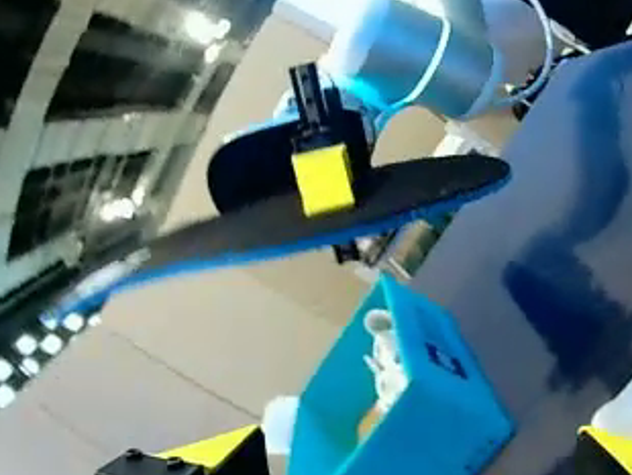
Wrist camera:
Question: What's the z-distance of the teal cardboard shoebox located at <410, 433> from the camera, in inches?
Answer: ~15.5 in

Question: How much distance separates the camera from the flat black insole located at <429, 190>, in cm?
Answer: ~17.4 cm

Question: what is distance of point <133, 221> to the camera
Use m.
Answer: ~7.193 m

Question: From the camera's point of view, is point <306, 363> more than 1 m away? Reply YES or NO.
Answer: YES

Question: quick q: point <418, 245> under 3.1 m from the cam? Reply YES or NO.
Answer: YES

